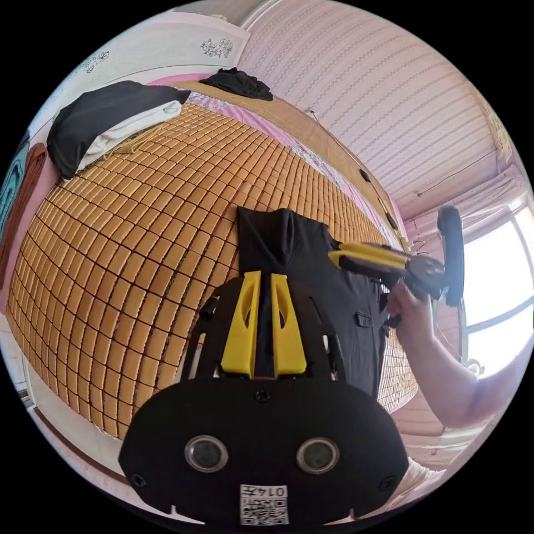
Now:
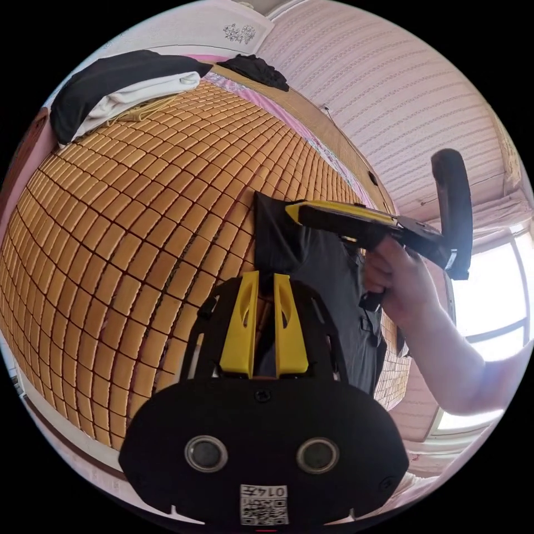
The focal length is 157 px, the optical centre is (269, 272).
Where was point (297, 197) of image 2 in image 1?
[280, 206]
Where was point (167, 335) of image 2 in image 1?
[167, 332]
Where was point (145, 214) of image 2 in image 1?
[146, 237]
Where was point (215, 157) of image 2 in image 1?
[201, 180]
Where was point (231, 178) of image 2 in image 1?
[216, 198]
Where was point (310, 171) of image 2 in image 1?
[293, 178]
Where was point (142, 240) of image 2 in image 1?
[144, 258]
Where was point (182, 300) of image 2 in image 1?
[178, 304]
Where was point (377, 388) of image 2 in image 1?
[383, 385]
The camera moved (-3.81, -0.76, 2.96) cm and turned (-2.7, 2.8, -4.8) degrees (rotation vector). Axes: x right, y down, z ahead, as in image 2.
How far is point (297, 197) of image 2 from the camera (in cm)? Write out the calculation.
In image 1: (280, 206)
Lens distortion: too large to triangulate
Depth ≈ 31.1 cm
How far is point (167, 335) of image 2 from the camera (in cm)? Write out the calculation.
In image 1: (167, 332)
Lens distortion: too large to triangulate
Depth ≈ 13.9 cm
